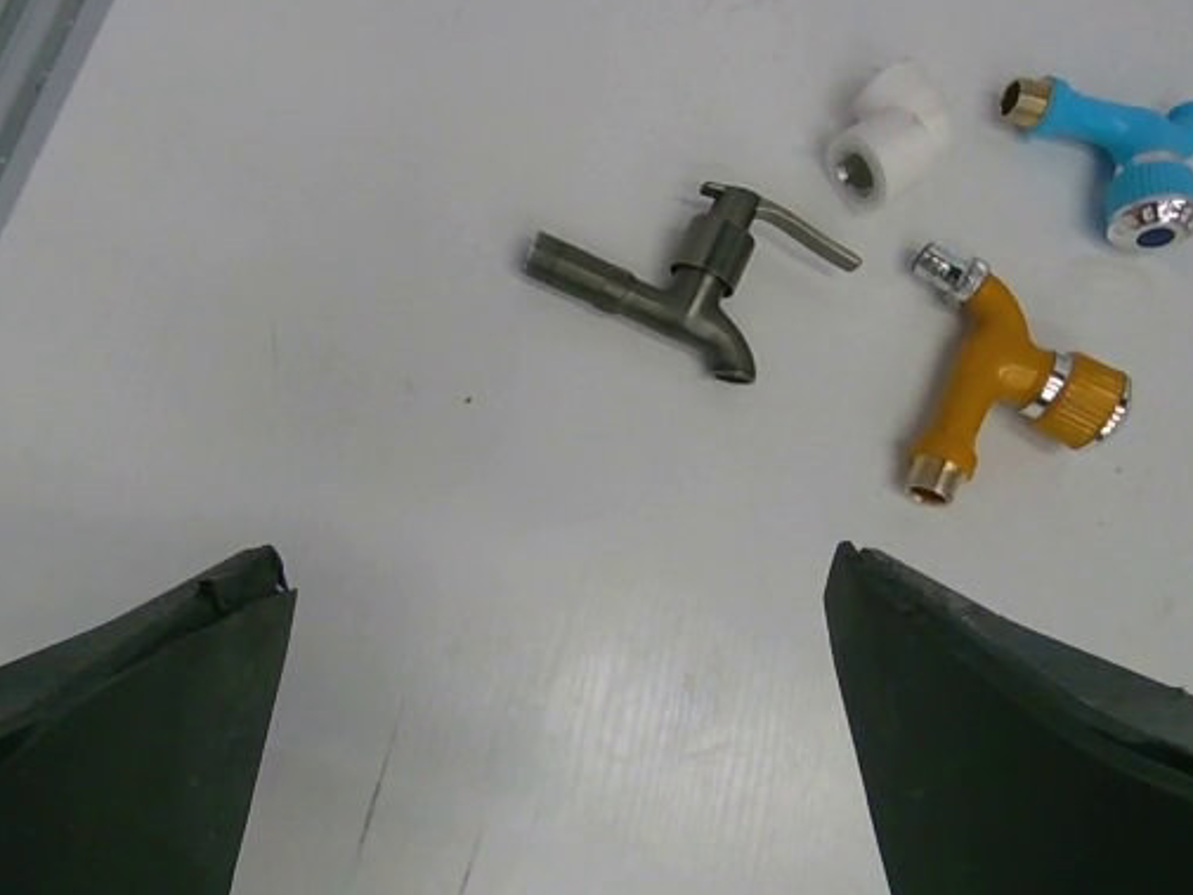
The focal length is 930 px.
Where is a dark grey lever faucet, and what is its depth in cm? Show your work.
Position in the image: (683, 289)
Edges: (653, 330), (731, 187)
Span in the image = sqrt((731 - 653)^2 + (330 - 187)^2) = 163 px
Physical span: about 6.9 cm
Distance = focal length * physical span / span in the image = 930 * 6.9 / 163 = 39.4 cm
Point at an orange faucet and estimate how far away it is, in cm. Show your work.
Position in the image: (991, 371)
Edges: (948, 373), (1127, 381)
Span in the image = sqrt((1127 - 948)^2 + (381 - 373)^2) = 179 px
Physical span: about 7.1 cm
Distance = focal length * physical span / span in the image = 930 * 7.1 / 179 = 36.9 cm
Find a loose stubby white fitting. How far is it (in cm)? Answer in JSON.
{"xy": [889, 135], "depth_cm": 39.0}
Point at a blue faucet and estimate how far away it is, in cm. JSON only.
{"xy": [1120, 142], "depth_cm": 42.9}
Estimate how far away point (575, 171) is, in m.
0.405
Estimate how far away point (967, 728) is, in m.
0.098
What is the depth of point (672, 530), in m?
0.379
